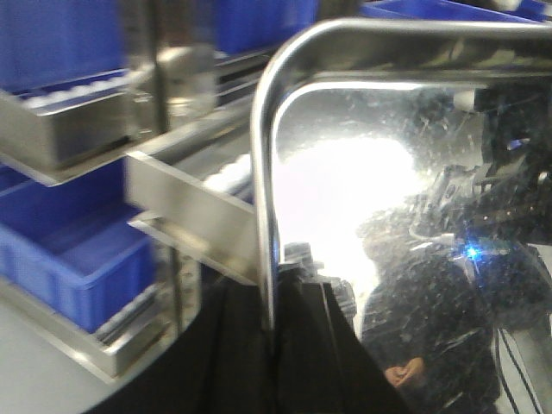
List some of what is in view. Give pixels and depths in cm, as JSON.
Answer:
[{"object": "silver tray", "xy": [363, 172], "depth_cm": 18.4}]

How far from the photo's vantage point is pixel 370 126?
186mm

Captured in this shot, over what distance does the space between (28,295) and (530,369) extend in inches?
37.30

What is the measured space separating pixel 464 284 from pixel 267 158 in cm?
10.5

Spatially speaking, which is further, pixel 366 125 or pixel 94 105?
pixel 94 105

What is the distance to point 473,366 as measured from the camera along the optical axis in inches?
7.43

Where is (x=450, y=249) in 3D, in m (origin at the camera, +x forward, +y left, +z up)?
(0.189, -0.081, -0.027)

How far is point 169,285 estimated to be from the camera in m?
0.69

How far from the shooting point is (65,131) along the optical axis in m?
0.56

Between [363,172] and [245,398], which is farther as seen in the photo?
[363,172]

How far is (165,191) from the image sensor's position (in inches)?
17.53

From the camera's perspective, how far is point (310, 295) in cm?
10.9

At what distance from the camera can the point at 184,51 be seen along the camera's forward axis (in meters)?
0.54

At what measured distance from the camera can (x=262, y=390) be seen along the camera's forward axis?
78mm

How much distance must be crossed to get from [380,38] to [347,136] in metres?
0.04

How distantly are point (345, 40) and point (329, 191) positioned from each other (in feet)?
0.20

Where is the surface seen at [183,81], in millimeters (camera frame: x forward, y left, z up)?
(557, 107, 139)

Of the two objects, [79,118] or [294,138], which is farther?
[79,118]
